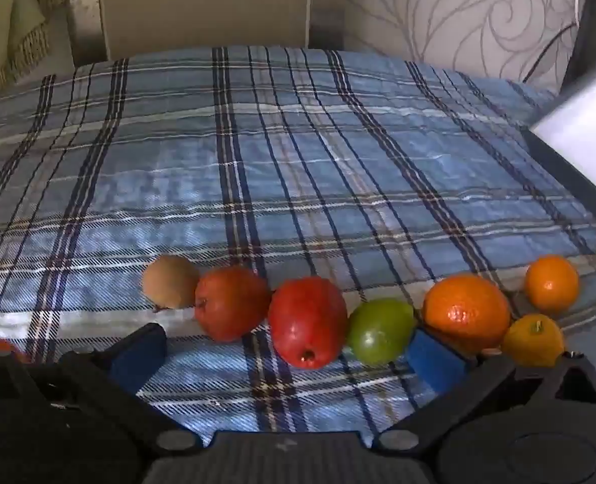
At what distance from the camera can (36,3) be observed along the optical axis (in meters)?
0.304

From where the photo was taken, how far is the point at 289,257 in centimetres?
19.1

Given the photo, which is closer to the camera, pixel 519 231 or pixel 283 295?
pixel 283 295

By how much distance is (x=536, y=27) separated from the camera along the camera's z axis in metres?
0.526

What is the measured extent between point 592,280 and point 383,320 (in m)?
0.159

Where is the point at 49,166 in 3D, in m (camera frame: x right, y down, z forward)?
(-0.199, -0.061, 0.252)

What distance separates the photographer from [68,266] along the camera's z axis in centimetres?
17.7

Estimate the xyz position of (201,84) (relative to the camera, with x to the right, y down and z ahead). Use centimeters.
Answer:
(-9.5, -15.5, 34.1)

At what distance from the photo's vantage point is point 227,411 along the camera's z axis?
12.6 cm

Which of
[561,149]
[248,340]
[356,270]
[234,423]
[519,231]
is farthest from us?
[561,149]

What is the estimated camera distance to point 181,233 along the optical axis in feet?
0.658

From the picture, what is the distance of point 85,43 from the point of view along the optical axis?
0.406m

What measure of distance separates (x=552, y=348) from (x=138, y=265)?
0.628 ft

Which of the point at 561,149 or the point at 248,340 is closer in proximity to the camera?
the point at 248,340

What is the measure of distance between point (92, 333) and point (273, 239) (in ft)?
0.341

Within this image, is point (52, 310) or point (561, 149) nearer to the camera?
point (52, 310)

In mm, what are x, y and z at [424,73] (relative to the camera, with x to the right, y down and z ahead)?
(157, -207, 414)

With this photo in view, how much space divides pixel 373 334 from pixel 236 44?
46.3 cm

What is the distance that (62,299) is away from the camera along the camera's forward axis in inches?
6.34

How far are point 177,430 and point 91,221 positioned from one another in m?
0.181

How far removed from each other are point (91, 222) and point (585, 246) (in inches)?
12.82

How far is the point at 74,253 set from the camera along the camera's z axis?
185 millimetres

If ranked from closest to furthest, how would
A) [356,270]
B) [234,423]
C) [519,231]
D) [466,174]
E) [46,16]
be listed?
[234,423]
[356,270]
[519,231]
[466,174]
[46,16]
